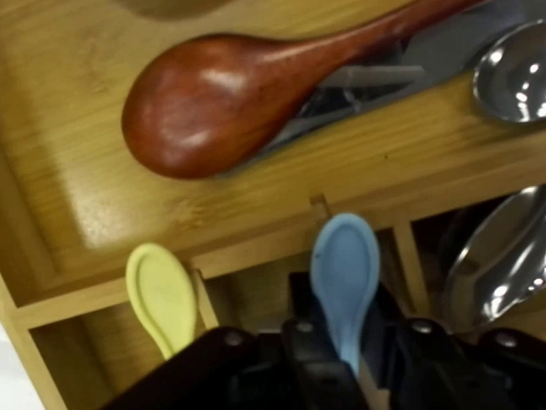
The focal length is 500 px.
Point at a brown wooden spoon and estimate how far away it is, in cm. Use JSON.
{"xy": [218, 94], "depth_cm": 14.6}
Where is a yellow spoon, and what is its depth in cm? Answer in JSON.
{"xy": [161, 292], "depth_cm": 14.5}
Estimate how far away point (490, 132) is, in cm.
15.2
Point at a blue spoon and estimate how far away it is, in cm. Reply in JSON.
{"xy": [345, 258], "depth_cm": 13.7}
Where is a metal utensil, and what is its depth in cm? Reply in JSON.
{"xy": [514, 255], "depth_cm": 14.5}
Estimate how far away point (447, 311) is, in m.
0.15
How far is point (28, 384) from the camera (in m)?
0.34
